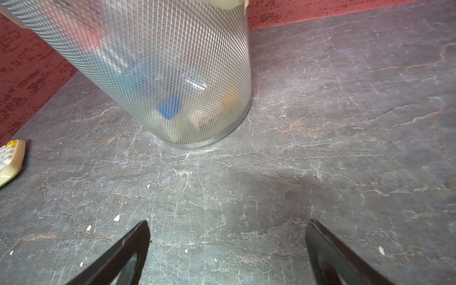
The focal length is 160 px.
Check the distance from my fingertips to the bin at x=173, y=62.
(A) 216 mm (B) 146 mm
B
